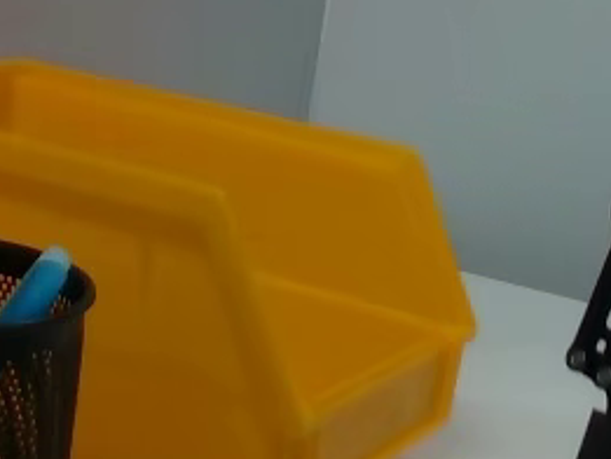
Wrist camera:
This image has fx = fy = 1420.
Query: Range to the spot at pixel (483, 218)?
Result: 913 millimetres
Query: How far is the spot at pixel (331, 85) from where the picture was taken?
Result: 917 millimetres
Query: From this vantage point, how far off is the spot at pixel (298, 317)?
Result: 541 millimetres
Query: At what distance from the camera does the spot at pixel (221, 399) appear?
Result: 418 millimetres
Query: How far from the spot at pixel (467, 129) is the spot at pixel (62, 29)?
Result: 324 millimetres
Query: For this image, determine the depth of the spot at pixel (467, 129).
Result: 904 millimetres
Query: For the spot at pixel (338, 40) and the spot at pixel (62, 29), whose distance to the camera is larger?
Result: the spot at pixel (338, 40)
